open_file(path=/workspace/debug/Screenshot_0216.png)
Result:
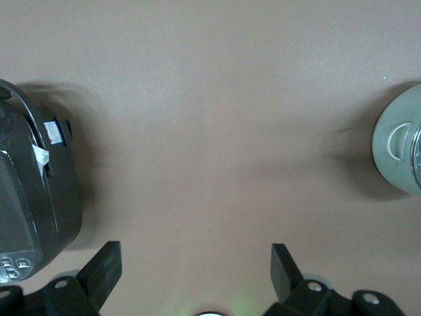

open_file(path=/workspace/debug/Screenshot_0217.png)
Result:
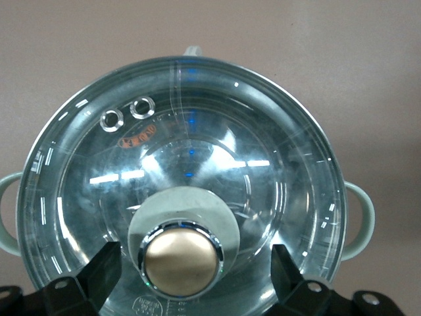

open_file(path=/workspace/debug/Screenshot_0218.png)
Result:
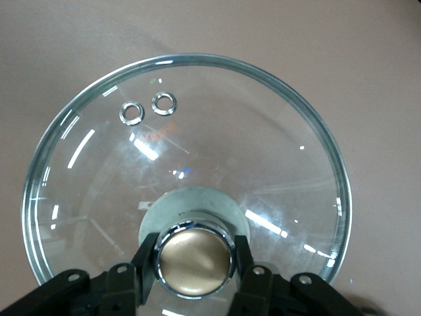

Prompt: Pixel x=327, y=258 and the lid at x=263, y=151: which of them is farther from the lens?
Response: the lid at x=263, y=151

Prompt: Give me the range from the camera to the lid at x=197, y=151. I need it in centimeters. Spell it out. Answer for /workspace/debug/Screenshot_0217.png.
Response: seventeen centimetres

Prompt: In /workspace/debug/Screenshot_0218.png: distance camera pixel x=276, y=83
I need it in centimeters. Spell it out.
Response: nineteen centimetres

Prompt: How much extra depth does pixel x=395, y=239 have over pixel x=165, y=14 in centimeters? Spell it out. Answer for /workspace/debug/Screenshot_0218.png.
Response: ten centimetres

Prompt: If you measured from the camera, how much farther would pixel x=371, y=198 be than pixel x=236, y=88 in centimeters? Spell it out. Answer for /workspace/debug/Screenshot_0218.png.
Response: eleven centimetres

